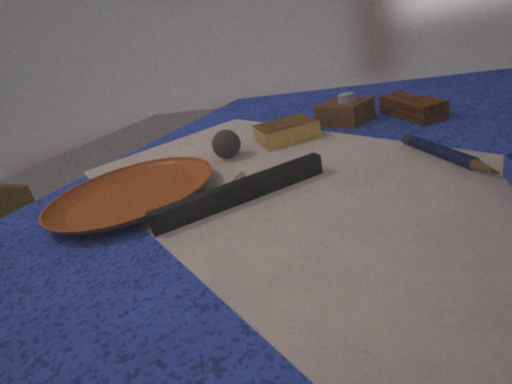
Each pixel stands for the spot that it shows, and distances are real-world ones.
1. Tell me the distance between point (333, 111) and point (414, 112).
Roughly 11.0 cm.
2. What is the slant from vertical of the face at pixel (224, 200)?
Roughly 0°.
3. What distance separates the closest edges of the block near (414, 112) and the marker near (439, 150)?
Roughly 6.4 cm.
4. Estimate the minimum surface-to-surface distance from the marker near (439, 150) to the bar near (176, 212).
Roughly 10.6 cm.
